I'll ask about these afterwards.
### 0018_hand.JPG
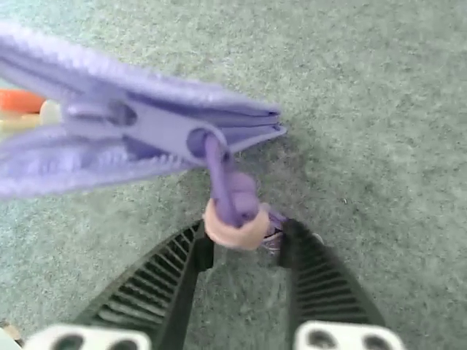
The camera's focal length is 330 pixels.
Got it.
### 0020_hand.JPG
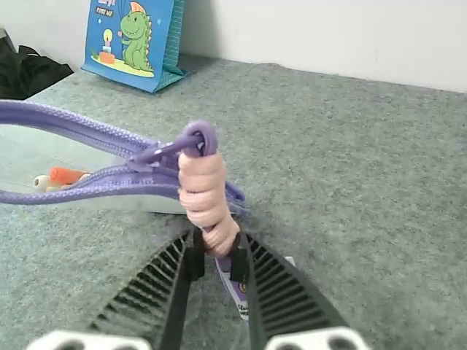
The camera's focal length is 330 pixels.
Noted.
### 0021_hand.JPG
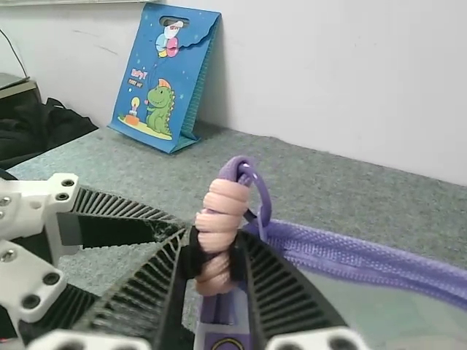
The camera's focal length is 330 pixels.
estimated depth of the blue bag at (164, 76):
617 millimeters.
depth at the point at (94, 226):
166 millimeters.
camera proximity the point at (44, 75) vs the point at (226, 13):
The point at (226, 13).
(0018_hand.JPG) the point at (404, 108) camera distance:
232 millimeters.
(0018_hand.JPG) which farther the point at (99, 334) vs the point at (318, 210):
The point at (318, 210).
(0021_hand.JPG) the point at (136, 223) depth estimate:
170 millimeters.
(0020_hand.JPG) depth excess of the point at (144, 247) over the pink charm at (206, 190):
195 millimeters.
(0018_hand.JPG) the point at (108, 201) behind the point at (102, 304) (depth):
163 millimeters.
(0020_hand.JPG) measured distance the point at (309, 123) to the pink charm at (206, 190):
323 millimeters.
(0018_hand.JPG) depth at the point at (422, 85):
238 millimeters.
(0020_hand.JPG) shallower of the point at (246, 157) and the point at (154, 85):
The point at (246, 157).
